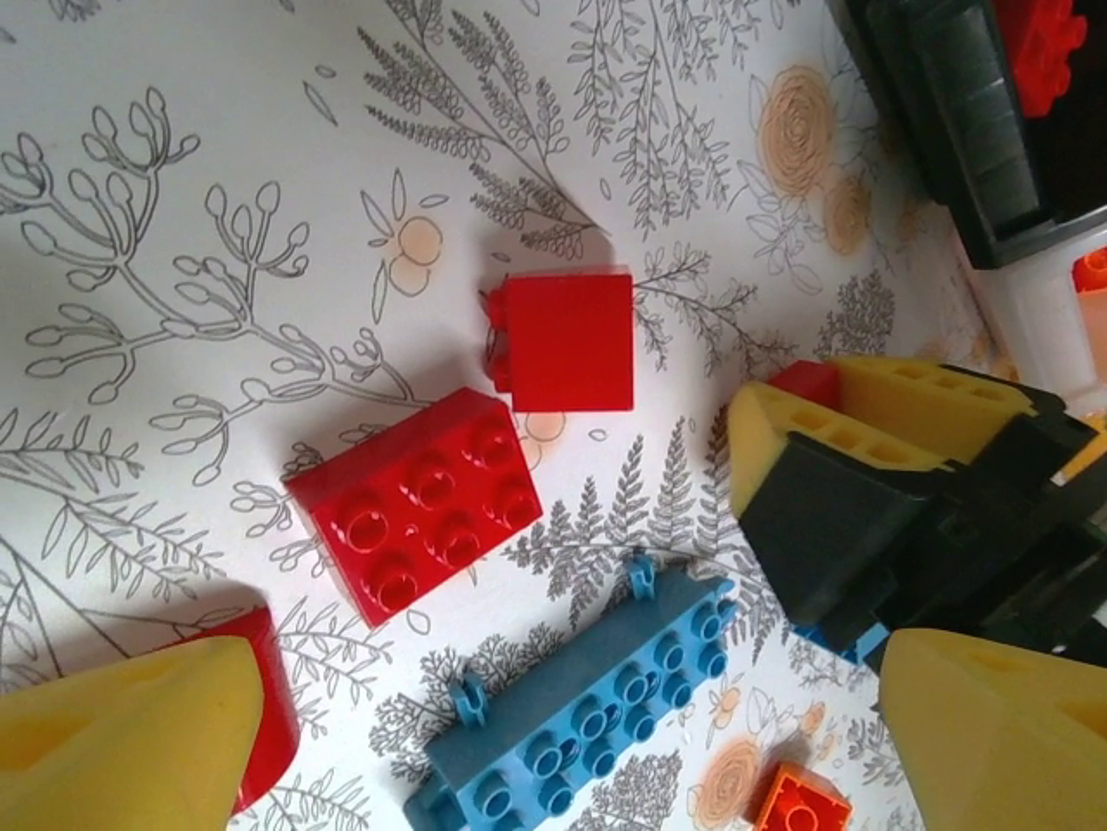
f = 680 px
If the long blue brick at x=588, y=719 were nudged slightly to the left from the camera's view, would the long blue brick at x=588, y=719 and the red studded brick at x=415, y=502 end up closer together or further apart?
closer together

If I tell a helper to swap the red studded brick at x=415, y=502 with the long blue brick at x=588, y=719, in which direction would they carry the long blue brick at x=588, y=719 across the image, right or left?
left

